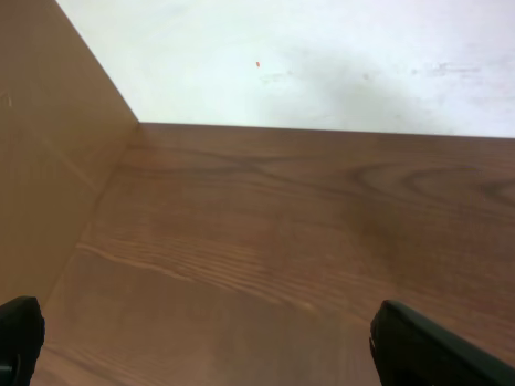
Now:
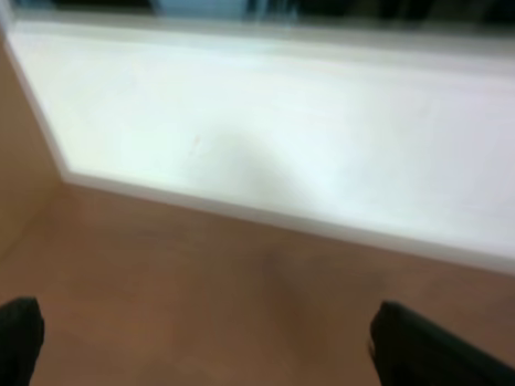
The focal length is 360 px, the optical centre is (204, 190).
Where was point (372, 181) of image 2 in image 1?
[488, 70]
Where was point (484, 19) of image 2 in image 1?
out of view
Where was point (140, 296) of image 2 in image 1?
[224, 233]
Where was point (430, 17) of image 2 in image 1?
out of view
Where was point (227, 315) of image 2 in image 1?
[315, 245]
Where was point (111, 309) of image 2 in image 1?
[197, 247]
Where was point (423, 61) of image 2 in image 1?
out of view
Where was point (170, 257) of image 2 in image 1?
[250, 191]
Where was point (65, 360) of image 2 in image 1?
[162, 296]
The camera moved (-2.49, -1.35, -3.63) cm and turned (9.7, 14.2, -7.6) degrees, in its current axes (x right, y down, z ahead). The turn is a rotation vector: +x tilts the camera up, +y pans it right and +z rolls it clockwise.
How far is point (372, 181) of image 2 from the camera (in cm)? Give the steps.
In image 1: (488, 70)
Lens distortion: small
Corrected for the turn = (488, 70) rotated by (-9.7, -14.2, 7.6) degrees = (366, 173)
Disparity in y = 173 − 181 = -8 px, too small to triangulate
Depth by eye ≈ 62.9 cm
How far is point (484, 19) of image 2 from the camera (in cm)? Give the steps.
In image 1: out of view, so can't triangulate
Depth by eye ≈ 47.7 cm
